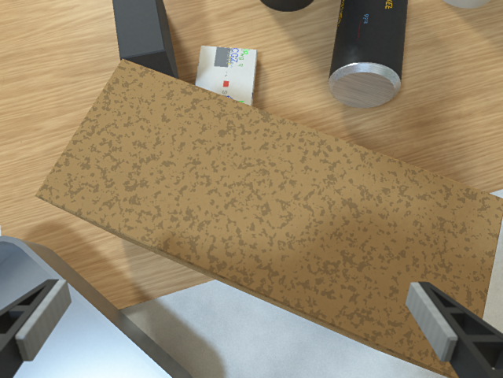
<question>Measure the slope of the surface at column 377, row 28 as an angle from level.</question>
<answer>approximately 2°</answer>
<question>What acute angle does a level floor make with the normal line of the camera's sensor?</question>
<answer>approximately 72°</answer>
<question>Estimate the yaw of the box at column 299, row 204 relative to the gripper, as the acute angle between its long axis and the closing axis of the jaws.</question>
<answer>approximately 22°</answer>
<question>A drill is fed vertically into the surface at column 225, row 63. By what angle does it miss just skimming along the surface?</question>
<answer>approximately 90°</answer>
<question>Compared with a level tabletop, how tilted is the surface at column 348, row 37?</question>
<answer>approximately 47°</answer>
